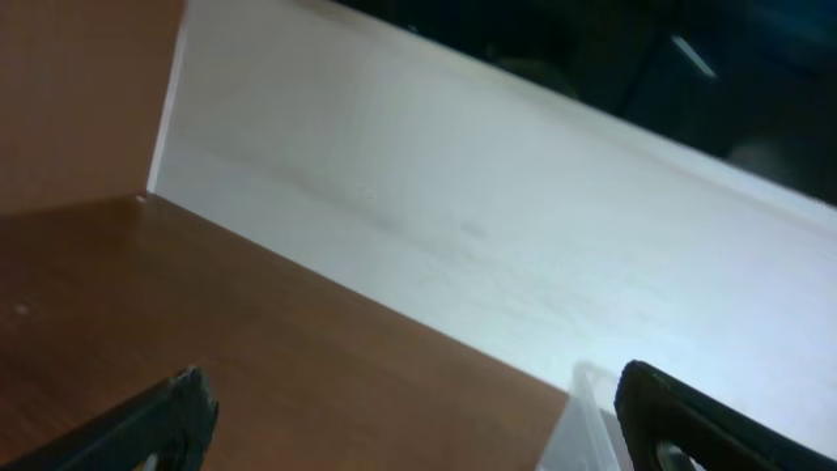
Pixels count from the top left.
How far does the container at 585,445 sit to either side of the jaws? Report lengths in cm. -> right by 13.9 cm
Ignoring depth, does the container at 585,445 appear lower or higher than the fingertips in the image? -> lower
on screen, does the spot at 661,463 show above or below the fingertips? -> below
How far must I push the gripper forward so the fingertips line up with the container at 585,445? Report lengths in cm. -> about 17.1 cm
